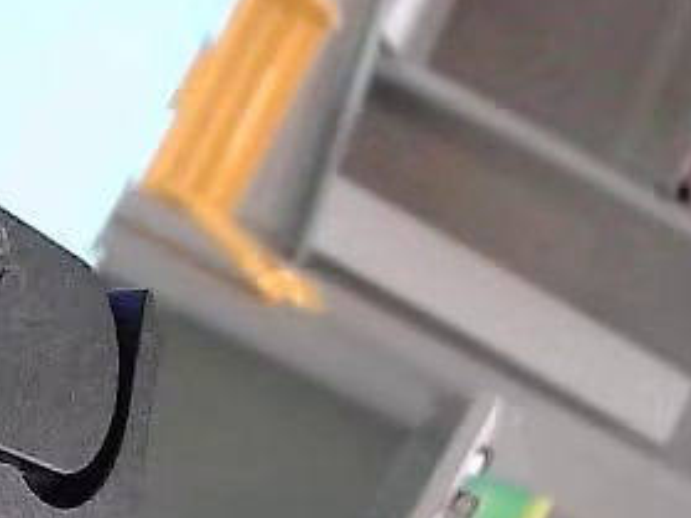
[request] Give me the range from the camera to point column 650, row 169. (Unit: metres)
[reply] ~1.83 m
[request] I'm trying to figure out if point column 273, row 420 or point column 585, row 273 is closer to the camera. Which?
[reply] point column 273, row 420
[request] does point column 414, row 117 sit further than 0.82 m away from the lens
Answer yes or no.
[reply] yes
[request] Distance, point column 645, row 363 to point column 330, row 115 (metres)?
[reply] ~0.40 m
